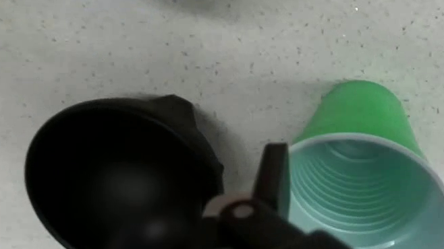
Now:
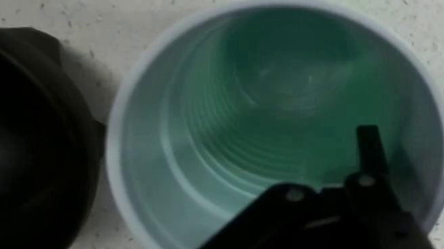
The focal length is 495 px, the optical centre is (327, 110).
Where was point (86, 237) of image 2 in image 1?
hidden
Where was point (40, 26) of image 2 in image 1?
[180, 93]
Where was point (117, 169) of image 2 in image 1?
hidden
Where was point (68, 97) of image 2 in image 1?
[212, 161]
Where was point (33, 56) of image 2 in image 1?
[191, 134]
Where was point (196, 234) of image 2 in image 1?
out of view
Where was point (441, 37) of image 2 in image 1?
out of view
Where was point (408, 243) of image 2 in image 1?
on the gripper
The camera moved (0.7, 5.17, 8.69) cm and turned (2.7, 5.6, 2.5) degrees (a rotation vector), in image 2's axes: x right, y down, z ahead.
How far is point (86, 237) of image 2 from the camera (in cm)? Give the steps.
In image 1: hidden, so can't triangulate
Depth by eye ≈ 27.7 cm
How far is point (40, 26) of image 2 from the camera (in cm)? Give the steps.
In image 1: (180, 93)
Lens distortion: small
Without the rotation = (180, 93) rotated by (-2.7, -5.6, -2.5) degrees = (126, 124)
Disparity in y = 124 − 26 = 98 px
Pixels from centre = 124 − 110 = 14 px
Depth = (focal length × move down − pixels from centre × move ahead) ÷ disparity = (495 × 5.17 − 14 × 8.69) ÷ 98 = (2559.15 − 121.66) ÷ 98 = 2437.49 ÷ 98 = 24.9 cm
